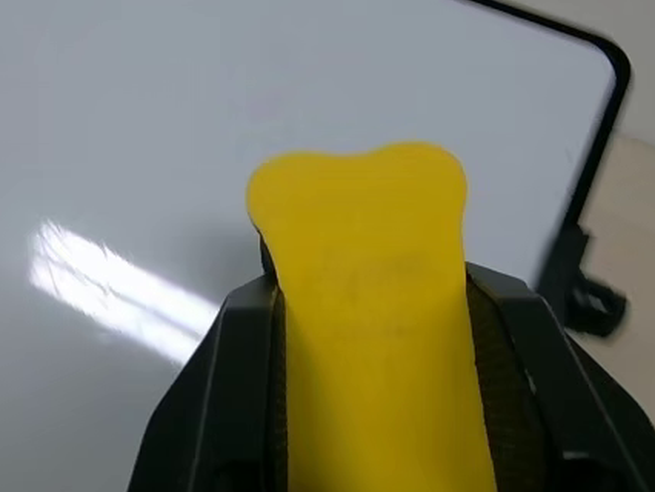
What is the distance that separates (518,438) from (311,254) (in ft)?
0.132

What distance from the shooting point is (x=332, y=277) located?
9.3 centimetres

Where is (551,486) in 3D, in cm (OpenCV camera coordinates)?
(2.3, 2.5, 6.4)

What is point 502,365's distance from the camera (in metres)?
0.076

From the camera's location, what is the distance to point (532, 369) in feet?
0.224

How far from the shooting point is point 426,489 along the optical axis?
8.0 centimetres

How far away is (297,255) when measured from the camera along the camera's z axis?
9.5 cm

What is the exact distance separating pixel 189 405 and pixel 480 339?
0.042 meters

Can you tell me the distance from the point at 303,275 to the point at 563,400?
0.136ft

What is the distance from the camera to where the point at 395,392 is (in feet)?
0.280

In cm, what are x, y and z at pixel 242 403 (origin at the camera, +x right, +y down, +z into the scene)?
(-0.9, 1.7, 6.5)

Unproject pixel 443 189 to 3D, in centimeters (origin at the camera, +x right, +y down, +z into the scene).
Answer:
(1.9, -0.9, 10.0)

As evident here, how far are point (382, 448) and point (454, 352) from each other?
17 millimetres

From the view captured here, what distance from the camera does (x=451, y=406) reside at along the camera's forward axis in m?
0.085

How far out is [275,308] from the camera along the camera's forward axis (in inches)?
3.33

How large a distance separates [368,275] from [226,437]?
0.124 ft

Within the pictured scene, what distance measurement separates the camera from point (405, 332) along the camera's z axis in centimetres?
8.9
